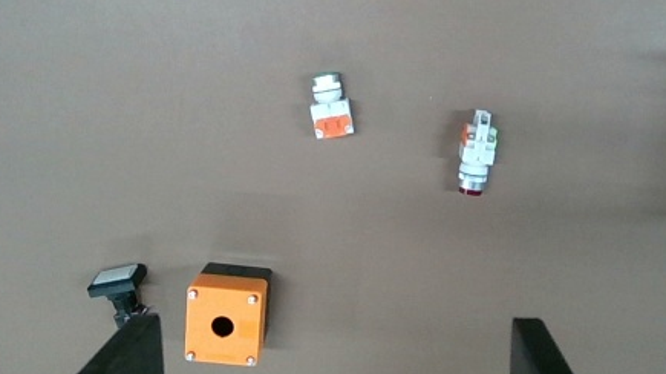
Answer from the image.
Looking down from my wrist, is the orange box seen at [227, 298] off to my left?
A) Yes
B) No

A

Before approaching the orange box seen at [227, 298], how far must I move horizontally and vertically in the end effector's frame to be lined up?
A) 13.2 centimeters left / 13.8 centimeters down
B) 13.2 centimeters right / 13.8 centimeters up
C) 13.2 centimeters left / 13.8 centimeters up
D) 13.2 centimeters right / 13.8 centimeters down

A

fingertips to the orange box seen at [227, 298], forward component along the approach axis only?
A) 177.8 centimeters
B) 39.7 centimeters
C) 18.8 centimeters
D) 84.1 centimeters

B

